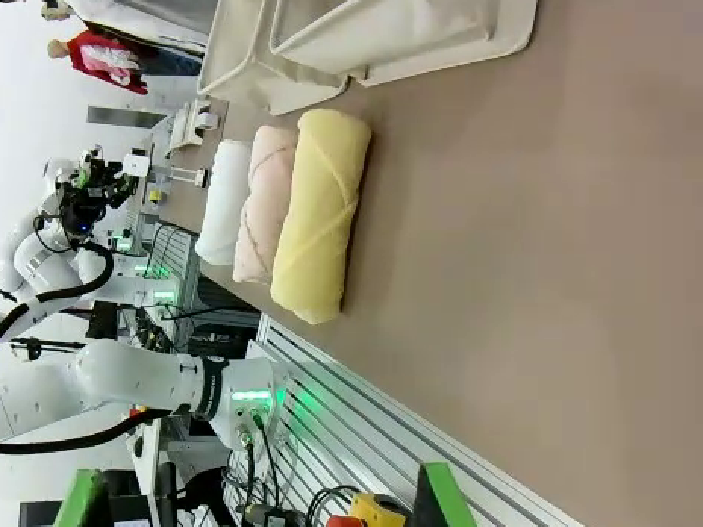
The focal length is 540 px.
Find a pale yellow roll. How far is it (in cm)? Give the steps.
Pixel: (334, 138)
Opposite edges: (301, 318), (337, 112)
Size in the image = √((337 − 301)² + (318 − 112)²) = 209 px
Real size ≈ 22.5 cm
Depth = focal length × real size / size in the image = 540 × 22.5 / 209 = 58.1 cm
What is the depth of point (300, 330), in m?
0.697
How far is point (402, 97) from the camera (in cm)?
51.6
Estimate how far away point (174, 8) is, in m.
1.521
